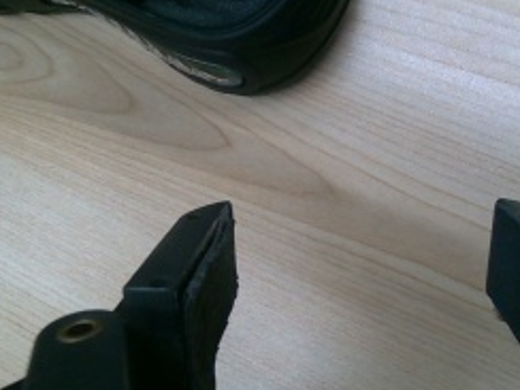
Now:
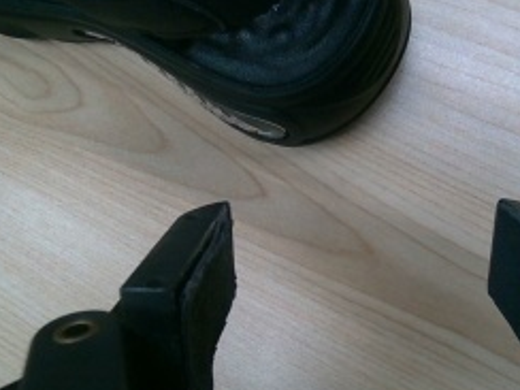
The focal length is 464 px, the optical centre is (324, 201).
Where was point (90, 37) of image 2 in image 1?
[56, 5]
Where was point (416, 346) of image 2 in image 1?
[380, 278]
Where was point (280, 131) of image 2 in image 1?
[236, 76]
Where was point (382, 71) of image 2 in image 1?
[329, 12]
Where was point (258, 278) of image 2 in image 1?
hidden
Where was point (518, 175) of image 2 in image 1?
[470, 109]
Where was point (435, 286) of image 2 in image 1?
[396, 220]
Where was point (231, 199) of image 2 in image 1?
[197, 151]
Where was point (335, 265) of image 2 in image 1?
[299, 206]
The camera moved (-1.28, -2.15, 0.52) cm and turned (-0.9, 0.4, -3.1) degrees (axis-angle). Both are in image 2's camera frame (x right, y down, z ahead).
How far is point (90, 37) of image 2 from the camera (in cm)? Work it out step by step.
Same point in image 1: (56, 5)
Lens distortion: small
With the camera's turn undone = (56, 5) rotated by (0.9, -0.4, 3.1) degrees = (61, -19)
Shift in y = -19 - 37 = -56 px
Pixels from centre = -19 - 201 = -220 px
Depth = (focal length × move down - pixels from centre × move ahead) / shift = (464 × (-2.15) - (-220) × 0.52) / (-56) = (-997.6 - (-114.4)) / (-56) = -883.2 / (-56) = 15.8 cm
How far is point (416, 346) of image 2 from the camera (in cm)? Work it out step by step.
Same point in image 1: (380, 278)
Lens distortion: small
With the camera's turn undone = (380, 278) rotated by (0.9, -0.4, 3.1) degrees = (373, 273)
Shift in y = 273 - 346 = -73 px
Pixels from centre = 273 - 201 = 72 px
Depth = (focal length × move down - pixels from centre × move ahead) / shift = (464 × (-2.15) - 72 × 0.52) / (-73) = (-997.6 - 37.44) / (-73) = -1035.04 / (-73) = 14.2 cm
